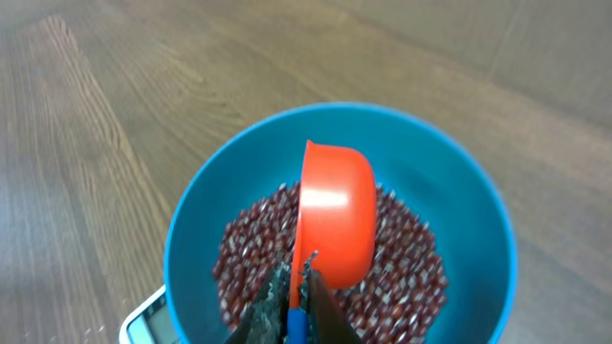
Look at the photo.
The bowl at <426, 167>: how far in front of the fingers, along the direction the hand points? 103 millimetres
Could you tell me how far to the left or right the bowl at <426, 167> is from the fingers? 75 millimetres to the right
Up or down in the image to point at the scoop at <337, 211>? up
how much do we translate the arm in the plane at right angles to the fingers to target the scale at <147, 329> 110 millimetres to the left, 120 millimetres down
Along the approach axis, how far is the scoop at <337, 211> ahead of the jaws? 24 millimetres
